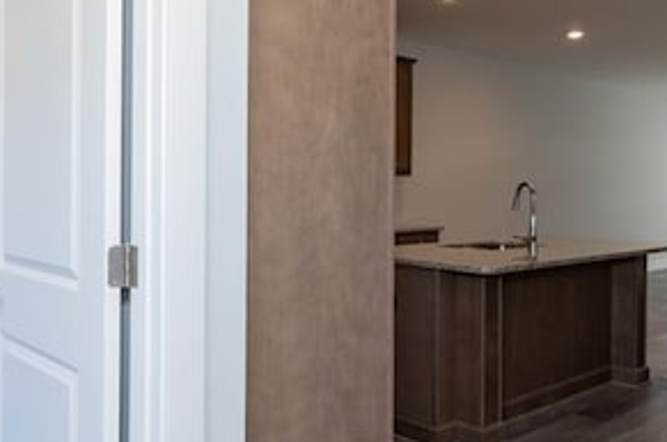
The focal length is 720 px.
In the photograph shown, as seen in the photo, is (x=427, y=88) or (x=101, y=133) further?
(x=427, y=88)

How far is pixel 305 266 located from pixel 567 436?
8.57 ft

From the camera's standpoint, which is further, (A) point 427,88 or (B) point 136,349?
(A) point 427,88

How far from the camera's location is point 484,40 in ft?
22.7

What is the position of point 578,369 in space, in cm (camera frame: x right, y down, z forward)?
(147, 90, 465)

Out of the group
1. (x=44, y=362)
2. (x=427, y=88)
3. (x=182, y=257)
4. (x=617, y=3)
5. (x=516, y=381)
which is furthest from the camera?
(x=427, y=88)

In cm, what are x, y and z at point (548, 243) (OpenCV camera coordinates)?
(139, 14, 493)

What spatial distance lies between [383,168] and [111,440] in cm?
102

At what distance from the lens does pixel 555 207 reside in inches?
364

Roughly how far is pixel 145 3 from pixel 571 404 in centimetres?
380

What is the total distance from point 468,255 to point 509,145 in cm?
451

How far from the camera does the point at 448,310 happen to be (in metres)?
3.82

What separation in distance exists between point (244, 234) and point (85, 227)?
0.37 meters

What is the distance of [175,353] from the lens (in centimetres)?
155

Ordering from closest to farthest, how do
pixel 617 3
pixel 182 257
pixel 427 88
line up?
1. pixel 182 257
2. pixel 617 3
3. pixel 427 88

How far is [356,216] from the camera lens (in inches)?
78.4

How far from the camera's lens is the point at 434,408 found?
3792 millimetres

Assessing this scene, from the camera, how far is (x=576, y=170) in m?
9.58

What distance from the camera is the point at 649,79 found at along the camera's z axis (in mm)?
9436

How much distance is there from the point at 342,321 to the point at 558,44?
590 cm

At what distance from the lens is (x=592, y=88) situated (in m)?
9.80

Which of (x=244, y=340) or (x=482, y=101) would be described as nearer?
(x=244, y=340)

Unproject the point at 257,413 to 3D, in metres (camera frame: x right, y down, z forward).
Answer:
(-0.19, 0.46, 1.76)
